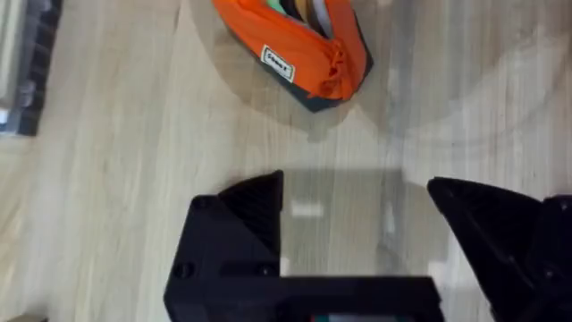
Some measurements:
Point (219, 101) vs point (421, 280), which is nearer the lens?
Point (421, 280).
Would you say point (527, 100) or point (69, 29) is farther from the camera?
Point (69, 29).
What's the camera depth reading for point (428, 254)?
Around 30.2 cm.
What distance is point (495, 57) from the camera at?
Around 32.6 cm.
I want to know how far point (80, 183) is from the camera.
Around 34.4 cm.
